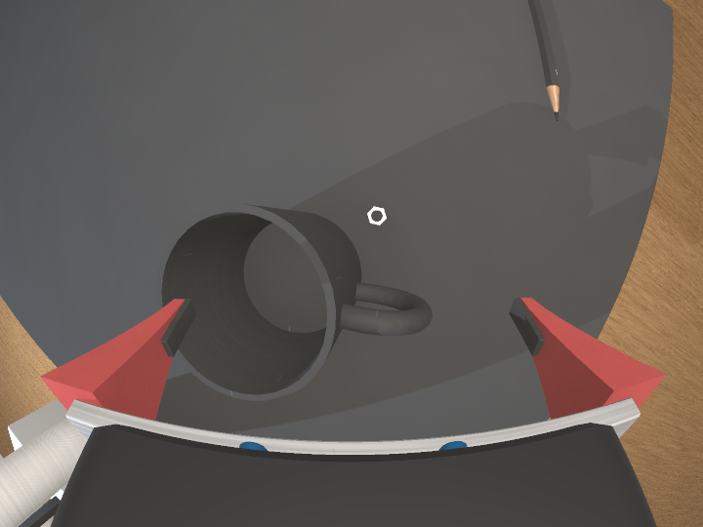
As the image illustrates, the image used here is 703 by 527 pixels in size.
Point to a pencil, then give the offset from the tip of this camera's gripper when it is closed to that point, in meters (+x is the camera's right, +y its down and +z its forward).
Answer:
(546, 54), offset (0.121, -0.145, 0.045)

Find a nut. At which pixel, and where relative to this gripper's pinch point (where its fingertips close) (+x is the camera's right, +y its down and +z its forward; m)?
(370,216), offset (0.010, -0.041, 0.076)

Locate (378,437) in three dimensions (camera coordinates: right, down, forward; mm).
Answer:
(18, 119, 200)

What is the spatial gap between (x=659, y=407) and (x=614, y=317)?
60.7 centimetres

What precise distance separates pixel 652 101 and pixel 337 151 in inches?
9.44

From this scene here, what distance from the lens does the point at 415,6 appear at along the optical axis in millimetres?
163

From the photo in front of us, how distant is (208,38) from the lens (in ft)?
0.602

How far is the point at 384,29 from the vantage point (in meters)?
0.168

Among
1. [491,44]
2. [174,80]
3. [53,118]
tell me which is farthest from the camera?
[53,118]

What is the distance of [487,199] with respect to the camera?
0.174 metres

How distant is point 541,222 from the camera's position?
17.0 cm

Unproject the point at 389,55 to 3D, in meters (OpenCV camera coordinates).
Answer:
(0.023, -0.128, 0.170)

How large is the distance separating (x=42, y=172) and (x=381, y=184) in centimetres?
34.8

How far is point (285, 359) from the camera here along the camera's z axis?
5.96 inches

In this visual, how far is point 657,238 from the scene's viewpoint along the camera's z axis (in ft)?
2.632

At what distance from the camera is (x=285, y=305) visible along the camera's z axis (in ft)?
0.634

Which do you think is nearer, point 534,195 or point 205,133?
point 534,195

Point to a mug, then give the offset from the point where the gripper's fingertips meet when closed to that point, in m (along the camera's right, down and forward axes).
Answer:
[272,298], offset (-0.048, 0.006, 0.091)

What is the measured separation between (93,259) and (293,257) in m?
0.191

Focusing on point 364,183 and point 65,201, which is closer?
point 364,183
